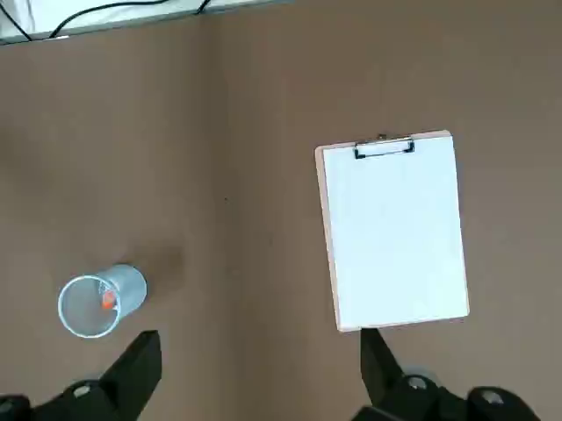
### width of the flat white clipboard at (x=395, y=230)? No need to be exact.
223 millimetres

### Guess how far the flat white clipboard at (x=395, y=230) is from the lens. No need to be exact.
562 millimetres

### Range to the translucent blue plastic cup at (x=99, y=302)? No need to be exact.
538 millimetres

